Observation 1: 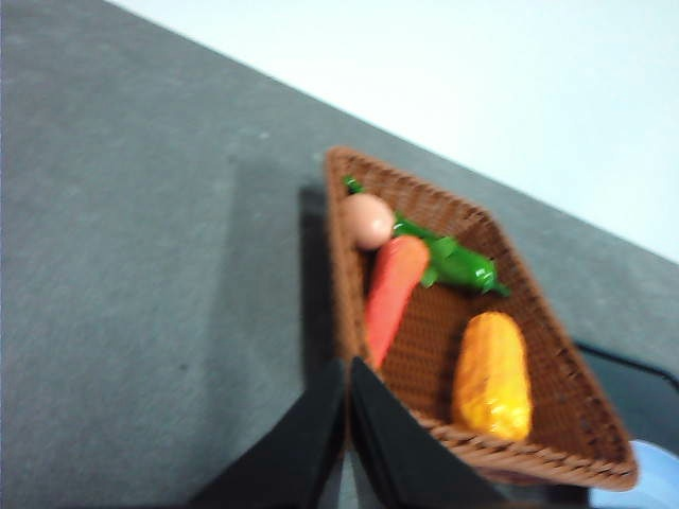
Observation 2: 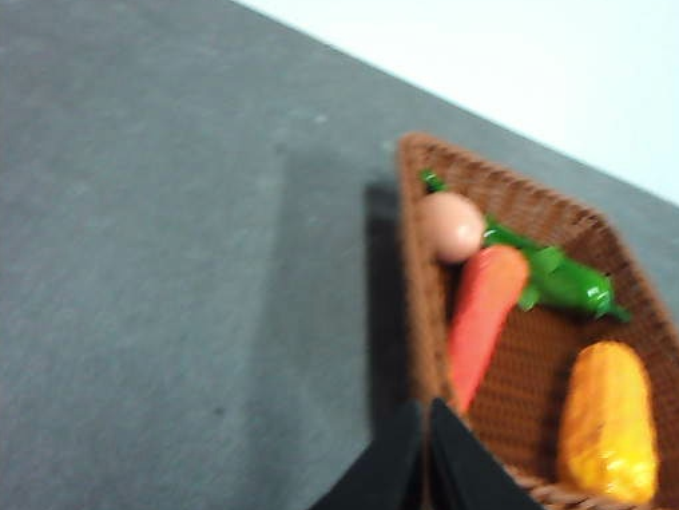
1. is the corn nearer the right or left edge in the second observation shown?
right
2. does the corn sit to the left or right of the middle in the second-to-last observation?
right
